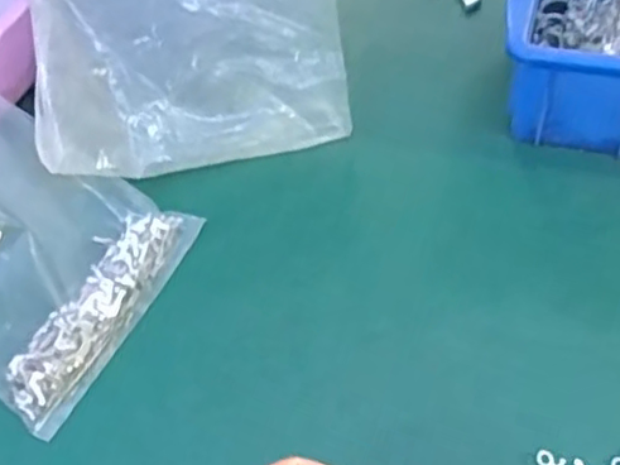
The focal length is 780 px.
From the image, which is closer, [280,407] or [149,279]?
[280,407]

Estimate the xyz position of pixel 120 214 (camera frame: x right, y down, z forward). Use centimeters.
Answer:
(-11.0, -1.1, 45.1)

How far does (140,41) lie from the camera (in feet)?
1.509

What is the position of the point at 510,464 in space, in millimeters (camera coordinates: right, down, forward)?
(89, 103, 354)

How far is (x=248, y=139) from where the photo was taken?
477mm

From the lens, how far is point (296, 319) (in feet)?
1.330

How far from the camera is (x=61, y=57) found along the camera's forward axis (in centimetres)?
44.4

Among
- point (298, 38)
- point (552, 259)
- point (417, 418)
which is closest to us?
point (417, 418)

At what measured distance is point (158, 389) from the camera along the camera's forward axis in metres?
0.381

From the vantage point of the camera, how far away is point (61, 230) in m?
0.421

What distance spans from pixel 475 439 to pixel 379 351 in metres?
0.062

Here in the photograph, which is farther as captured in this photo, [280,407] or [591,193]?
[591,193]

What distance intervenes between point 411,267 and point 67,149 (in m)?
0.199

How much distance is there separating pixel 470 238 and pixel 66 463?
23.9 centimetres

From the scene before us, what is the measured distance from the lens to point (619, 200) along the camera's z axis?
0.446 metres

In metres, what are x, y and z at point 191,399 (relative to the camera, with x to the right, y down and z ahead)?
(-0.057, 0.081, 0.376)

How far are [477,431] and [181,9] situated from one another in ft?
0.936

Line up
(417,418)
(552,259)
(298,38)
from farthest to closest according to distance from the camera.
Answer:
1. (298,38)
2. (552,259)
3. (417,418)

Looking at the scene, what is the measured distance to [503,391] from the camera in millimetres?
379

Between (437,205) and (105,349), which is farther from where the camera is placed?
(437,205)

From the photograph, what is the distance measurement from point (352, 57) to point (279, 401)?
26.8 cm

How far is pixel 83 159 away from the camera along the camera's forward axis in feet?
1.411

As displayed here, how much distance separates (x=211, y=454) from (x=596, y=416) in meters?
0.177
